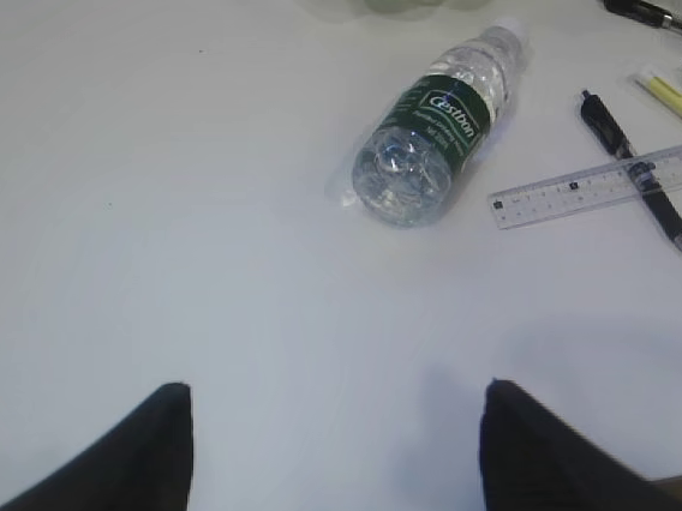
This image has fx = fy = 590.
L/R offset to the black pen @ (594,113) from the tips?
Right: 7.3 inches.
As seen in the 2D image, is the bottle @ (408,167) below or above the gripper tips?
Above.
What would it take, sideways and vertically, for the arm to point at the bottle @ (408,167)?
Right: 1.8 inches, then up: 0.1 inches.
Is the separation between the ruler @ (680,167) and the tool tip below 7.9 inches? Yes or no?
No.
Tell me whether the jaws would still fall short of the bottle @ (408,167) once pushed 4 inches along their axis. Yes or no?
Yes.
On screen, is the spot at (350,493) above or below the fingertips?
Below.
